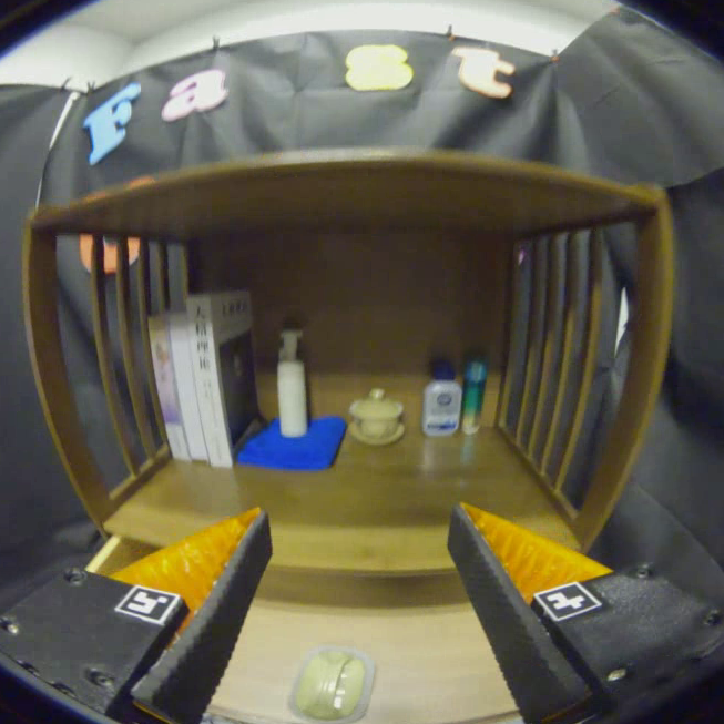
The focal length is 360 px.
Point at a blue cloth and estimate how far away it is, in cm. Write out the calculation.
Position in the image: (306, 454)
Edge pixels: (246, 444), (339, 444)
Size in the image = 339 − 246 = 93 px
True size ≈ 13.7 cm
Distance from the camera = focal length × true size ÷ size in the image = 360 × 13.7 ÷ 93 = 53.0 cm
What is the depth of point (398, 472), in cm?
45.8
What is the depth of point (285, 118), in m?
0.71
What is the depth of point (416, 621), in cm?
30.7
